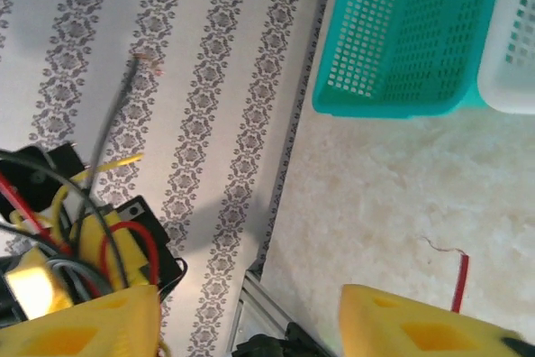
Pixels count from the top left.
Input: Could you tell me the side and height adjustment to line the gripper up with the white basket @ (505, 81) in centimeters? Tell me briefly.
Output: That's 23.3 centimetres to the right and 0.6 centimetres up.
Input: how far is the white basket in front of gripper along the direction its pointing
Report lengths in centimeters. Tell me briefly.
Output: I'd say 24.8 centimetres.
